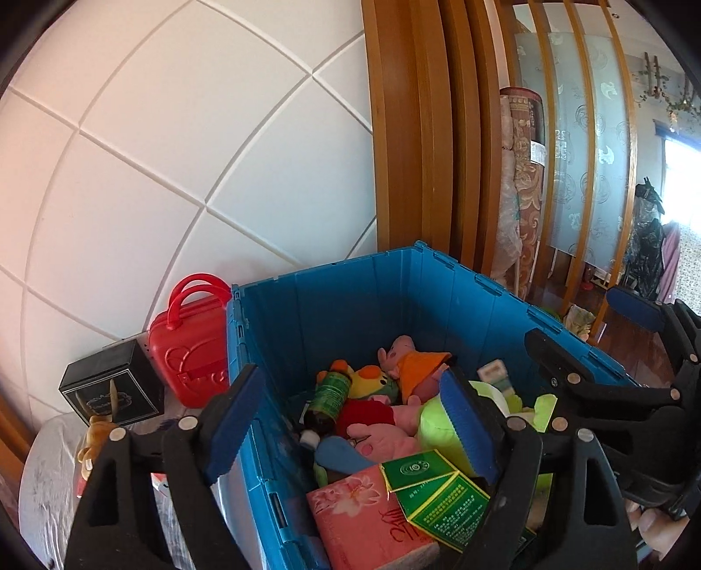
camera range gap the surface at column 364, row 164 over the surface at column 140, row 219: 10.2 in
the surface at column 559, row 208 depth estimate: 35.2 in
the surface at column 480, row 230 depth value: 24.3 in
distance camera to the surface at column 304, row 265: 29.8 in
